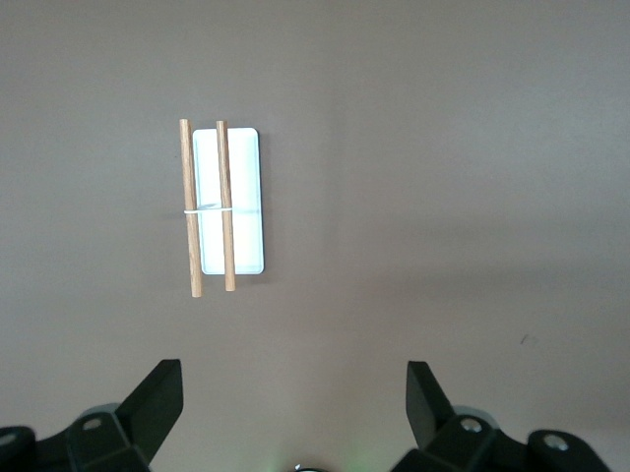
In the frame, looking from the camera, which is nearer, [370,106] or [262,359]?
[370,106]

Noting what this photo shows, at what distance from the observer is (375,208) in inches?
25.04

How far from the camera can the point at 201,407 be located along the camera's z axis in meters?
0.701

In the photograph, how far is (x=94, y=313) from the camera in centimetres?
68.3

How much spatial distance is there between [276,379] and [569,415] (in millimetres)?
529

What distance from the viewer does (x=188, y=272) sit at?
665mm

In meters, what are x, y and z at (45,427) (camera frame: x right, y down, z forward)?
(-0.517, 0.356, 0.719)

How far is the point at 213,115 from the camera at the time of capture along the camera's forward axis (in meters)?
0.624

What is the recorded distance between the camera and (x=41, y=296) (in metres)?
0.681

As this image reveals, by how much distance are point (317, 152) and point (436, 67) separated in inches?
9.08

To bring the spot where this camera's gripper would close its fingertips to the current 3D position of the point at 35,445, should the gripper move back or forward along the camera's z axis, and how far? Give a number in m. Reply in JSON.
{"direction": "back", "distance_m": 0.059}

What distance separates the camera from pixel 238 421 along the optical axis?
2.304ft

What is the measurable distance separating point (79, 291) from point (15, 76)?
374mm

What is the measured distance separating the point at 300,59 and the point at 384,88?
0.465 feet

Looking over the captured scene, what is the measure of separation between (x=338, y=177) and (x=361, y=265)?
15.3 cm

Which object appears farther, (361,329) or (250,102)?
(361,329)

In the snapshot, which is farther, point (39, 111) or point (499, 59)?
point (39, 111)

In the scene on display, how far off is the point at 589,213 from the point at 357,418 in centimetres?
53.0

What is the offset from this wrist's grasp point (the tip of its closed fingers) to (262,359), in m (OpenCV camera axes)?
(-0.090, 0.152, 0.518)

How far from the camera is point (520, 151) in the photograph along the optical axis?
2.014ft

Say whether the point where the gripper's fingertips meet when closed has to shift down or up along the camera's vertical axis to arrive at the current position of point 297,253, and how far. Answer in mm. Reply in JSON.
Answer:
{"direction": "up", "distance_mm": 40}

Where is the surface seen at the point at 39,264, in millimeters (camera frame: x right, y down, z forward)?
(-495, 42, 673)

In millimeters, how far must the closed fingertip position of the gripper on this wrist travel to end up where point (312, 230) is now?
487

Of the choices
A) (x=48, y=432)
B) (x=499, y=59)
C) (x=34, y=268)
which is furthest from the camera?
(x=48, y=432)

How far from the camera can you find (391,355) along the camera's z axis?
0.672m

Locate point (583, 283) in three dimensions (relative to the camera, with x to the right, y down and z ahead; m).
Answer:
(0.450, 0.074, 0.641)

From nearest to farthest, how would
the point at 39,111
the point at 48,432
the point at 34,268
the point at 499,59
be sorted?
the point at 499,59 → the point at 39,111 → the point at 34,268 → the point at 48,432
